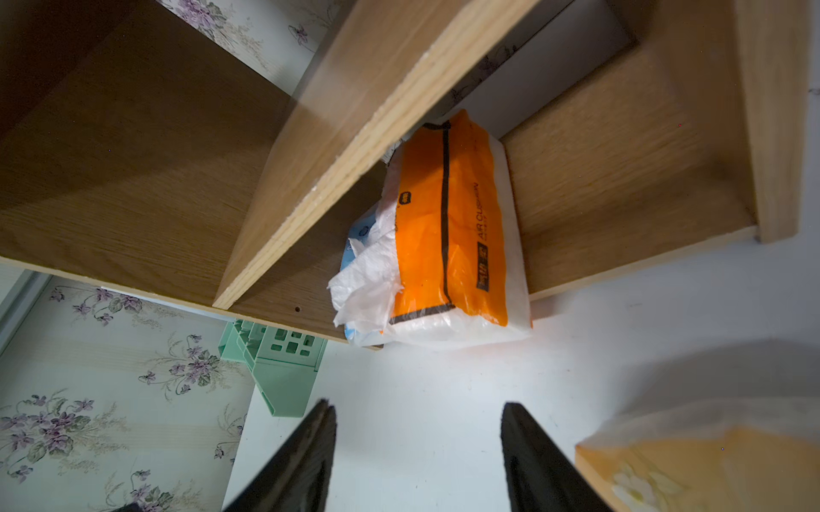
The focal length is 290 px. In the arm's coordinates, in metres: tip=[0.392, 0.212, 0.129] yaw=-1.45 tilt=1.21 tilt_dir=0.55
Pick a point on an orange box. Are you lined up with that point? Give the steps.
Orange box: pixel (447, 230)
Going straight down, the gripper lands at: (572, 432)
Offset right in the image ≈ -0.003 m
Offset up in the image ≈ 0.089 m
Image right, in the arm's axes = (cos(yaw), sin(yaw)) = (cos(-1.45), sin(-1.45)) = (0.121, -0.993)
Image up, in the arm's axes = (-sin(yaw), cos(yaw)) = (0.993, 0.121)
Move = offset right × image right + offset up × image up = -0.003 × (0.121, -0.993) + 0.089 × (0.993, 0.121) = (0.088, 0.014) m
New position = tip + move = (0.392, 0.212) + (0.088, 0.014) = (0.480, 0.226) m
Distance to move = √(0.088² + 0.014²) = 0.089 m
Lined up (within 0.02 m)? 0.089 ≥ 0.02, so no
